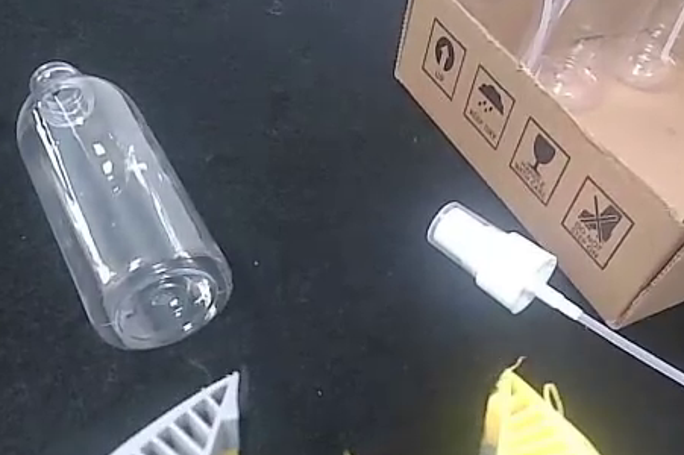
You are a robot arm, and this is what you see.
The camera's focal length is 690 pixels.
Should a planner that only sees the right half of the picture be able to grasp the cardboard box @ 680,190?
yes
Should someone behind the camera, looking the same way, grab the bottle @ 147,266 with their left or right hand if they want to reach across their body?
right
